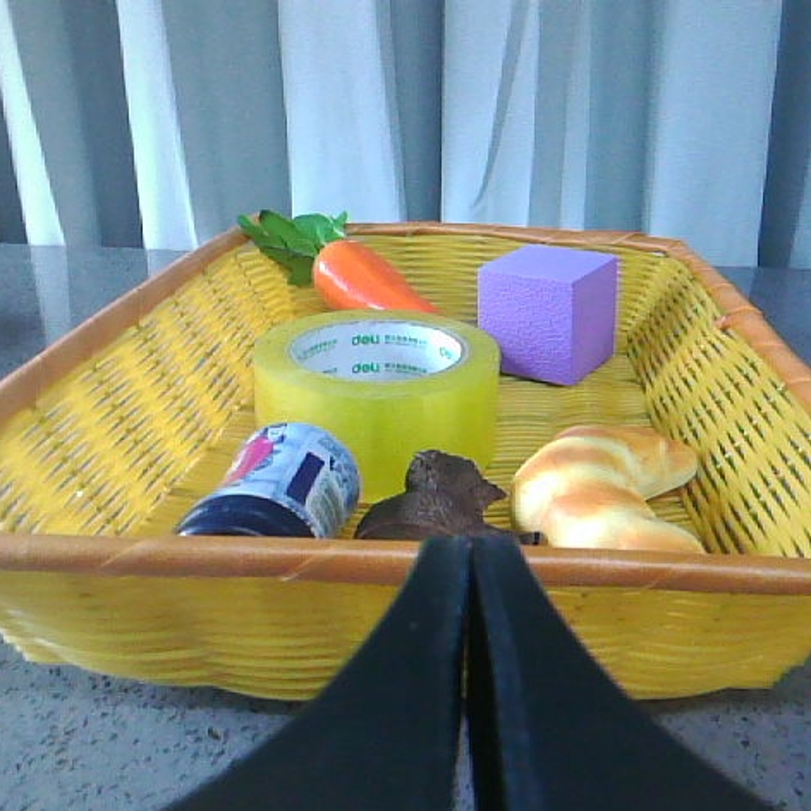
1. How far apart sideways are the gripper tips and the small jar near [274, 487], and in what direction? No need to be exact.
left by 7cm
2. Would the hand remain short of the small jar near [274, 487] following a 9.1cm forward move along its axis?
yes
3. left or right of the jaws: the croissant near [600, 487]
right
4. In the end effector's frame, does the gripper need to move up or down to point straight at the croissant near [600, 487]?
down
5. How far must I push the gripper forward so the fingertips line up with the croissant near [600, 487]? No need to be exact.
17cm
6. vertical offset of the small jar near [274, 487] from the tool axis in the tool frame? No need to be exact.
down by 5cm
